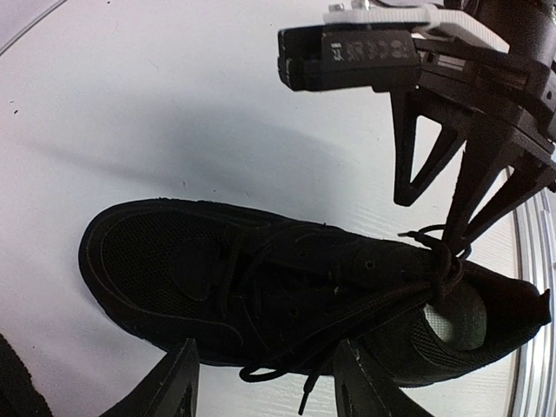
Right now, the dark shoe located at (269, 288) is thirty-five millimetres from the gripper tips.
